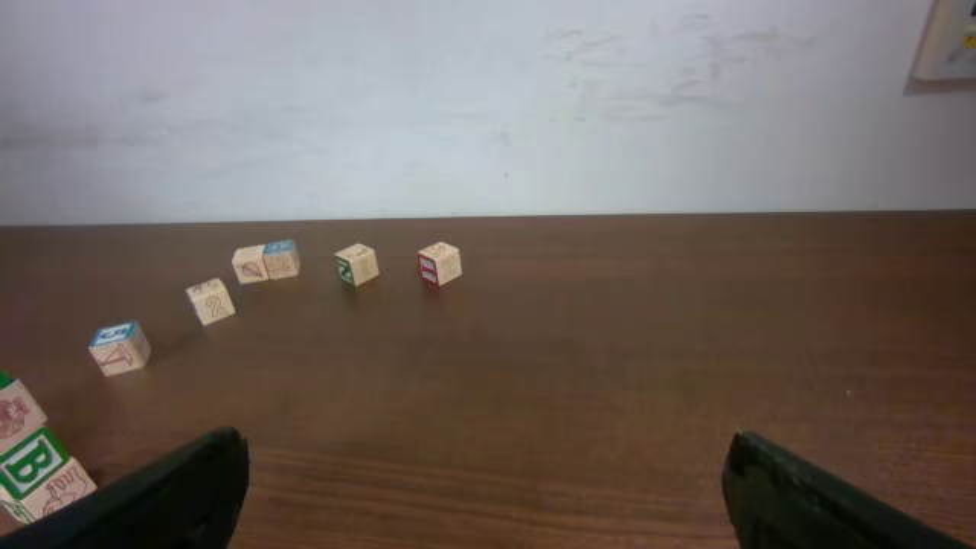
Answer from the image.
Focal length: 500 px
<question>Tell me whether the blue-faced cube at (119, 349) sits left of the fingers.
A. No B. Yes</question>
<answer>B</answer>
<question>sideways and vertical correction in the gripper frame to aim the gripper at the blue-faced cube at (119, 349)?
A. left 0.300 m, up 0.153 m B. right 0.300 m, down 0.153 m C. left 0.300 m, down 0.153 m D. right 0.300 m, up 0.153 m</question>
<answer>C</answer>
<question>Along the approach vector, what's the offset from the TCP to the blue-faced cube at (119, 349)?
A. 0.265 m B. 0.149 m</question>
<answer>A</answer>
